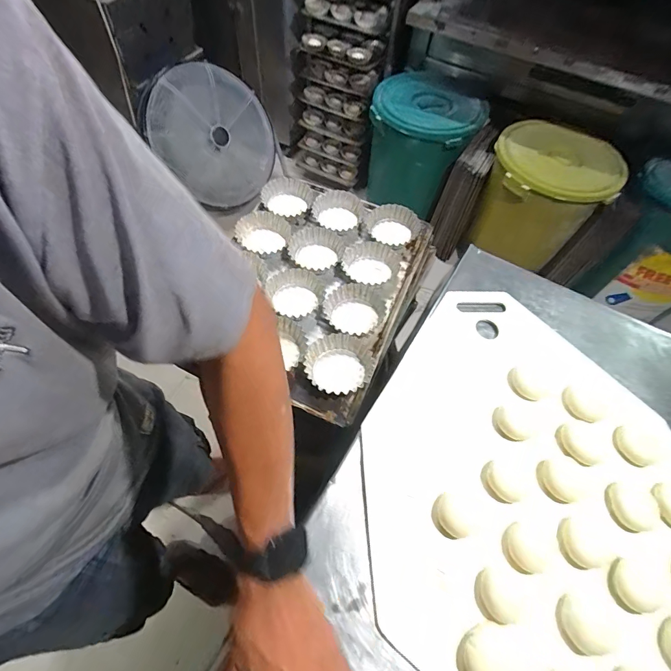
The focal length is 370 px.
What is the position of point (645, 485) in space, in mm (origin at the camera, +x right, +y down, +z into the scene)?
(361, 175, 428)

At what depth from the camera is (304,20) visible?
1.314 m

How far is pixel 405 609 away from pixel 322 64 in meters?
1.669

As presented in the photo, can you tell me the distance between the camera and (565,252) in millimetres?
1416

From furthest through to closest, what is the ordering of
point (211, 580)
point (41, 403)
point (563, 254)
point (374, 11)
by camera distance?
point (563, 254) > point (374, 11) > point (211, 580) > point (41, 403)

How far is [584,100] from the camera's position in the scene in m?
1.343

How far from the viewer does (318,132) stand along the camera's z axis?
161.6 cm

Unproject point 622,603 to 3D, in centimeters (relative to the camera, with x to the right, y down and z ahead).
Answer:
(28.7, 26.8, 36.7)

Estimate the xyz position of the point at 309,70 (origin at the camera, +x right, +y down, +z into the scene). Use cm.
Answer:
(-10.2, -103.3, 143.3)

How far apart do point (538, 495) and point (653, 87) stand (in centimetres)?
141.8

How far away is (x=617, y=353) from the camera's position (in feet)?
1.775

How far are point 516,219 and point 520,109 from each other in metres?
0.542

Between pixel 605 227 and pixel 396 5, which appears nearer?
pixel 396 5

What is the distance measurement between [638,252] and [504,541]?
1.379 m

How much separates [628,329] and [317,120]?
1458 mm

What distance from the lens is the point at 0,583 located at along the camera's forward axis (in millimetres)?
262

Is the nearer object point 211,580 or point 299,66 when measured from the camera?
point 211,580

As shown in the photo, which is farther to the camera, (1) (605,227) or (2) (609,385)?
(1) (605,227)

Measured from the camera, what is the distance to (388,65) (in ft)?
4.322

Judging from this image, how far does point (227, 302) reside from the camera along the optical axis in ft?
0.836

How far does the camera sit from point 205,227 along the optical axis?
0.792 feet

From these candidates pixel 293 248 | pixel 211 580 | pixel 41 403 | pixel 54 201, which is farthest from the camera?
pixel 211 580

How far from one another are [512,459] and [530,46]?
120.7cm
